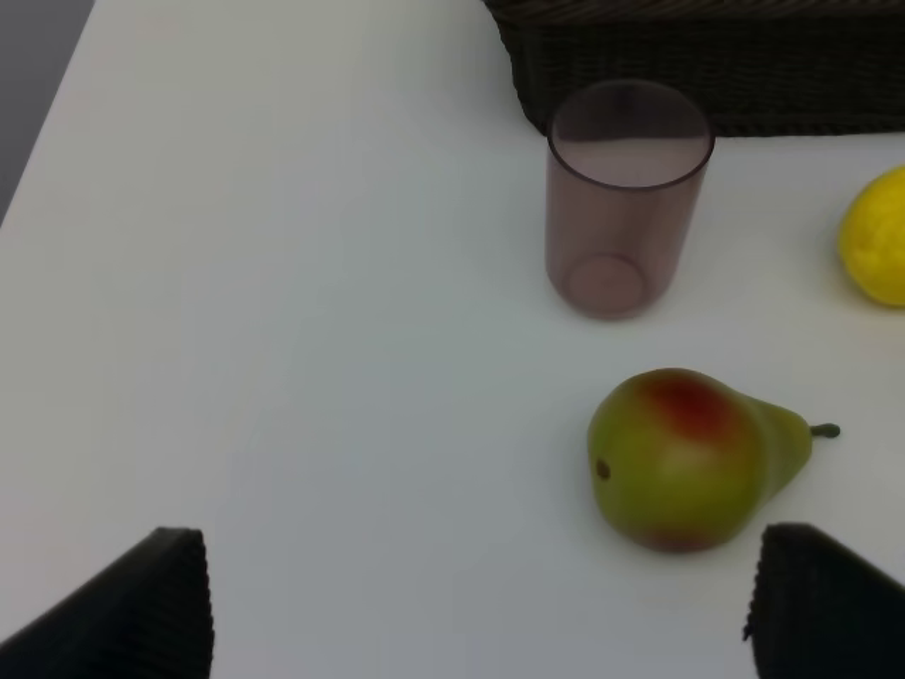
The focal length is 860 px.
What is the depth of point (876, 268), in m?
0.350
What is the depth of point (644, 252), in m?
0.329
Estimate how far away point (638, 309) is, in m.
0.364
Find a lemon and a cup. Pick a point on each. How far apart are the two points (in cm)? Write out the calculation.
Lemon: at (871, 236), depth ≈ 34.9 cm
Cup: at (632, 142), depth ≈ 34.4 cm
Gap across the image ≈ 10.4 cm
Depth gap = 34.9 − 34.4 = 0.5 cm
Distance = √(gap across the image² + depth gap²) = √(10.4² + 0.5²) = 10.4 cm
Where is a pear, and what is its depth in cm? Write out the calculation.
Pixel: (689, 453)
Edge pixels: (590, 428), (771, 497)
Span in pixels = √((771 − 590)² + (497 − 428)²) = 194 px
Real span ≈ 6.4 cm
Distance = focal length × real span ÷ span in pixels = 860 × 6.4 ÷ 194 = 28.4 cm
